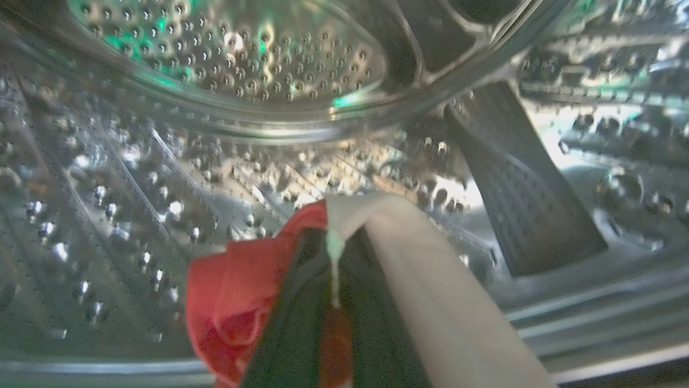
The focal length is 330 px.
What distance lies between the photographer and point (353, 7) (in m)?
0.278

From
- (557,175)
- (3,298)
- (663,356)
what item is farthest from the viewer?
(557,175)

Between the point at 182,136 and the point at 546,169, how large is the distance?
0.984 feet

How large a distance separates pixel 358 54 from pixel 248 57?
0.105 meters

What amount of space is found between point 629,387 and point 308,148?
0.273 meters

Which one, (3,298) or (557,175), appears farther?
(557,175)

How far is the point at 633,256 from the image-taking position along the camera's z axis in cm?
17.9

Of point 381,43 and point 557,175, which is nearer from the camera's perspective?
point 557,175

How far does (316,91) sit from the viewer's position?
0.338 meters

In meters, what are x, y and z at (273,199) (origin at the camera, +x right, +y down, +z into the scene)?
(-0.061, 0.005, 0.284)

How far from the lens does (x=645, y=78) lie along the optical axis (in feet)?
0.640

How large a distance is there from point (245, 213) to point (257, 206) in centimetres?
1.2

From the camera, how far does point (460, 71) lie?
0.311 metres

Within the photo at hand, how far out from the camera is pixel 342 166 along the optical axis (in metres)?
0.309

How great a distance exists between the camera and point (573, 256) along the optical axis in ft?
0.648

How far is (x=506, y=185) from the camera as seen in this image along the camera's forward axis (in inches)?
9.17

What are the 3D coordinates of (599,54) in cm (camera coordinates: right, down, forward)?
(18.1, -9.9, 22.1)
